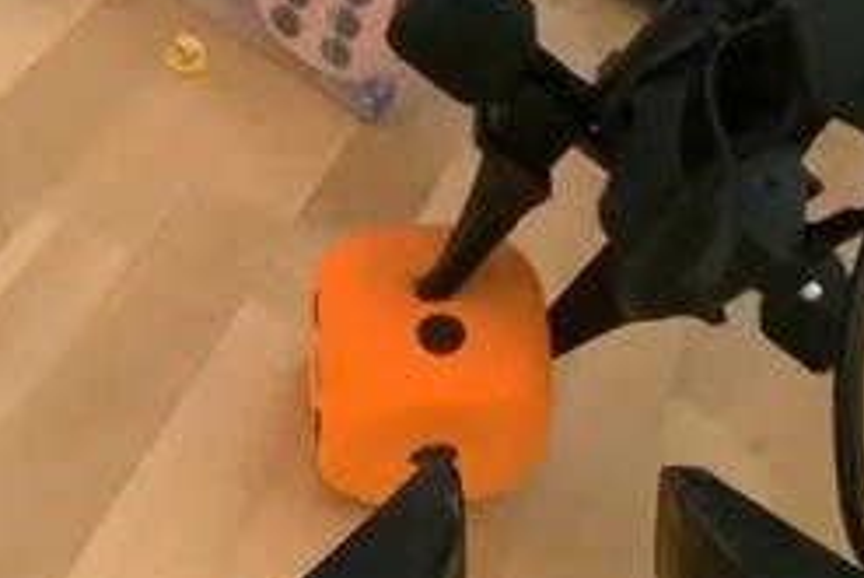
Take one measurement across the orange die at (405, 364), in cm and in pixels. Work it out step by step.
Actual size ~ 8.3 cm
Endpoints: (309, 364), (550, 364)
Apparent size = 550 - 309 = 241 px
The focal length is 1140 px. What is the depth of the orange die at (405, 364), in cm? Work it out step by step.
Depth = focal length * actual size / apparent size = 1140 * 8.3 / 241 = 39.3 cm
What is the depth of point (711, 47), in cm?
32.5
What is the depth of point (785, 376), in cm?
55.4
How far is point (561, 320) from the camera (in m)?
0.405
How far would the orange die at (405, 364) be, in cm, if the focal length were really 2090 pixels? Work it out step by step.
Depth = focal length * actual size / apparent size = 2090 * 8.3 / 241 = 72.0 cm
